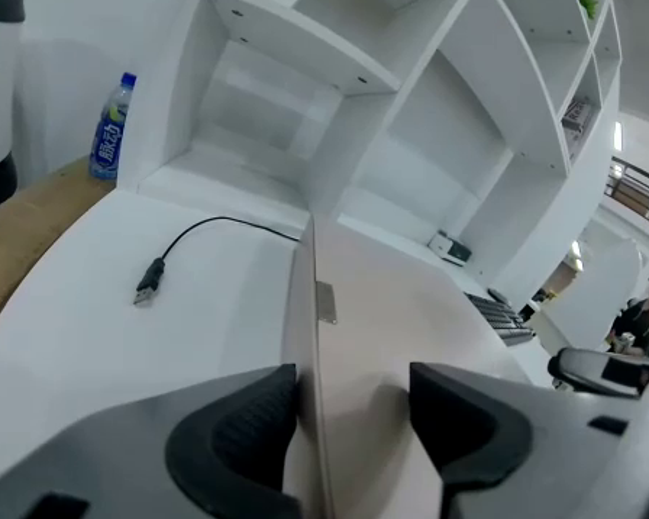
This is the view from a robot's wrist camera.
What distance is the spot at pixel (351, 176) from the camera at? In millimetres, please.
Roughly 288 millimetres from the viewpoint.

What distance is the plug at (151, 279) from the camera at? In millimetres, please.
Roughly 141 millimetres from the viewpoint.

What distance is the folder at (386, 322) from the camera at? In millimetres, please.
Roughly 122 millimetres from the viewpoint.

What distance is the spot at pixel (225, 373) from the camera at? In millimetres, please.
Roughly 128 millimetres from the viewpoint.

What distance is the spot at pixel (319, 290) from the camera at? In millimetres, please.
Roughly 125 millimetres from the viewpoint.

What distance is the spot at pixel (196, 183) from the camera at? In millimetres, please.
Roughly 301 millimetres from the viewpoint.

